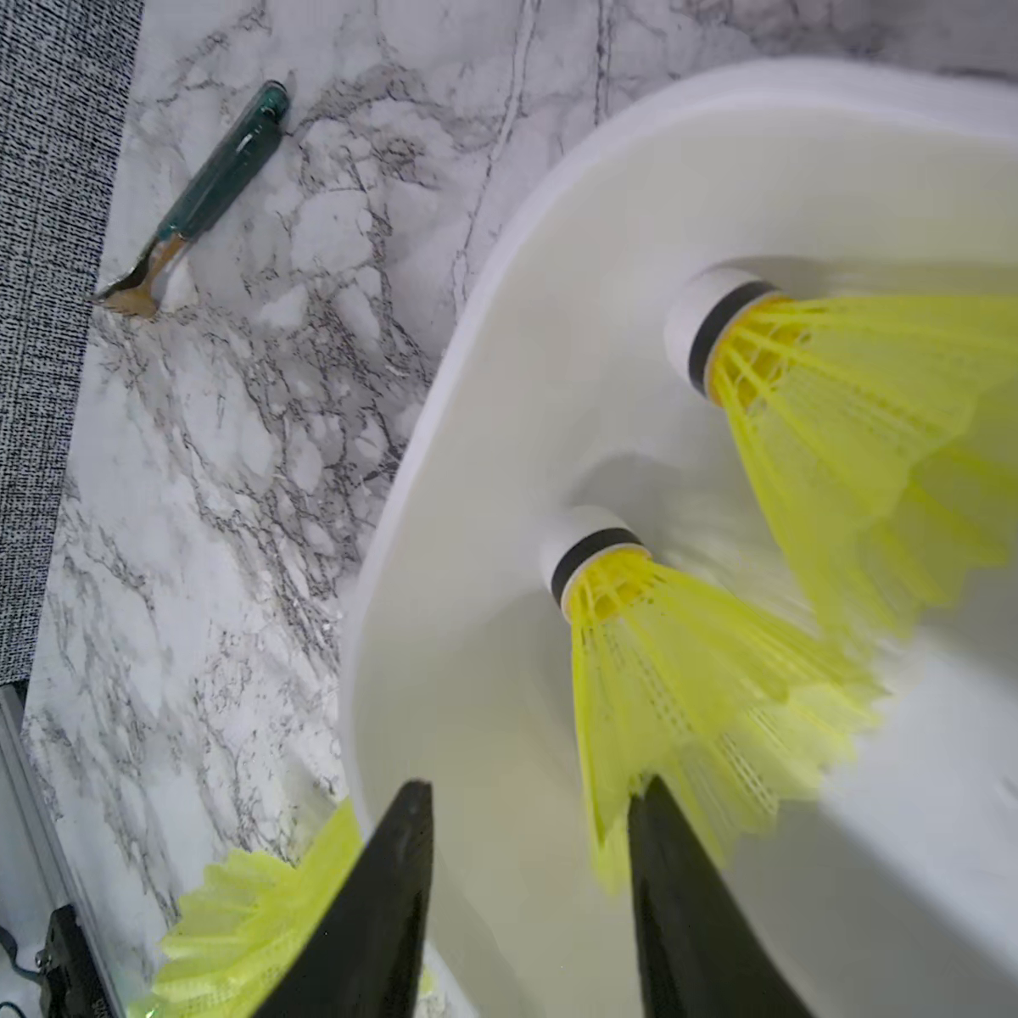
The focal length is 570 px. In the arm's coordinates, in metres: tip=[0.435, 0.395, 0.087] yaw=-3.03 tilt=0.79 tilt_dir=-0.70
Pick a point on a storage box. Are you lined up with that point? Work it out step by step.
Storage box: pixel (437, 442)
Going straight down, the gripper lands at: (677, 718)
Offset right in the picture: about -0.030 m
Offset up in the picture: about 0.063 m
Picture right, in the arm's axes = (cos(yaw), sin(yaw)) = (cos(-3.03), sin(-3.03)) = (-0.994, -0.111)
Picture up, in the arm's axes = (-sin(yaw), cos(yaw)) = (0.111, -0.994)
Move = offset right * picture right + offset up * picture up = -0.030 * (-0.994, -0.111) + 0.063 * (0.111, -0.994) = (0.037, -0.059) m
Target = tip + move = (0.435, 0.395) + (0.037, -0.059) = (0.472, 0.336) m
Length of the move = sqrt(0.037^2 + (-0.059)^2) = 0.070 m
Lined up (within 0.02 m)? 0.070 >= 0.02, so no
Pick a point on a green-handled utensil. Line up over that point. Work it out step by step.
Green-handled utensil: pixel (224, 177)
Going straight down, the gripper lands at: (677, 718)
Offset right in the picture: about -0.226 m
Offset up in the picture: about 0.210 m
Picture right, in the arm's axes = (cos(yaw), sin(yaw)) = (cos(-3.03), sin(-3.03)) = (-0.994, -0.111)
Picture up, in the arm's axes = (-sin(yaw), cos(yaw)) = (0.111, -0.994)
Move = offset right * picture right + offset up * picture up = -0.226 * (-0.994, -0.111) + 0.210 * (0.111, -0.994) = (0.248, -0.184) m
Target = tip + move = (0.435, 0.395) + (0.248, -0.184) = (0.683, 0.211) m
Length of the move = sqrt(0.248^2 + (-0.184)^2) = 0.309 m
Already lined up (within 0.02 m)? 0.309 >= 0.02, so no
